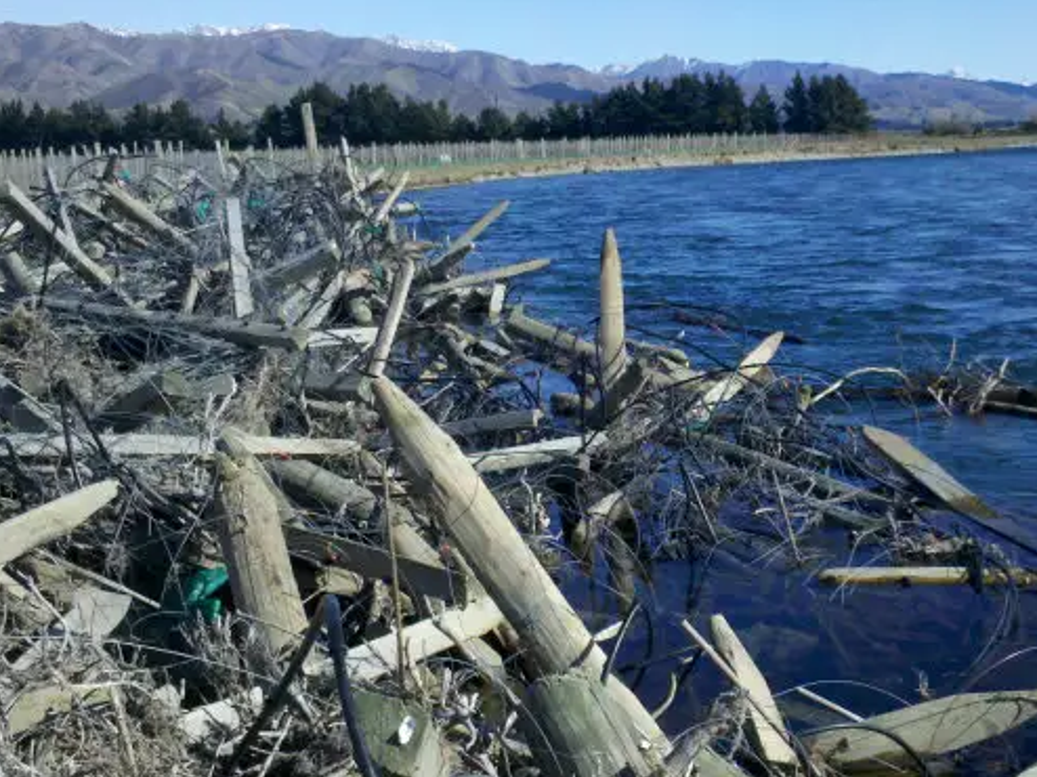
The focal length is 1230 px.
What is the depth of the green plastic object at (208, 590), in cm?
472.5
